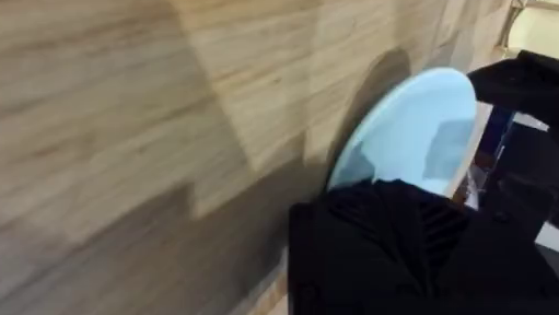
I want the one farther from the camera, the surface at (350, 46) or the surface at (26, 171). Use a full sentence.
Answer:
Seen from the camera, of the surface at (350, 46) and the surface at (26, 171) the further one is the surface at (350, 46).
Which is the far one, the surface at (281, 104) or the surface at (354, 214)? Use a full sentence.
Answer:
Between the surface at (281, 104) and the surface at (354, 214), the one lying at greater depth is the surface at (354, 214).
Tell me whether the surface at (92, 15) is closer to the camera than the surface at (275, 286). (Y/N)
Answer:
Y
